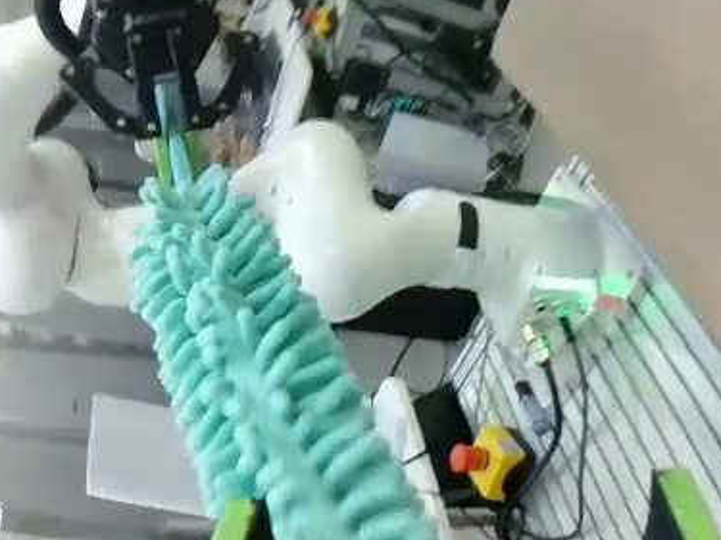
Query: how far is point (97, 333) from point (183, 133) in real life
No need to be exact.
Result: A straight line from point (183, 133) to point (97, 333) would be 3024 millimeters long.
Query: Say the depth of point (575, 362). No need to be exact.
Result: In camera coordinates, point (575, 362) has a depth of 761 millimeters.
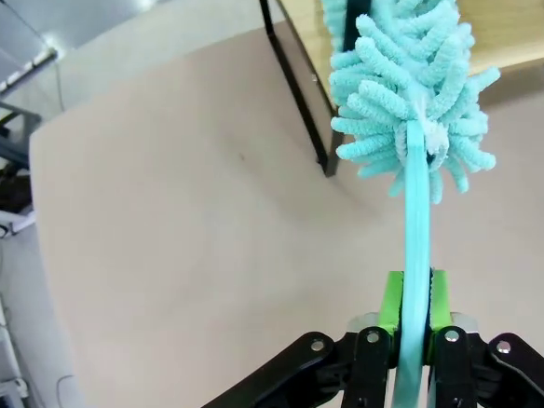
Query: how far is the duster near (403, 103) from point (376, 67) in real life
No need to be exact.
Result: A straight line from point (376, 67) to the duster near (403, 103) would be 22 millimeters long.
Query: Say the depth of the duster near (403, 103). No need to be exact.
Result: In camera coordinates, the duster near (403, 103) has a depth of 142 millimeters.
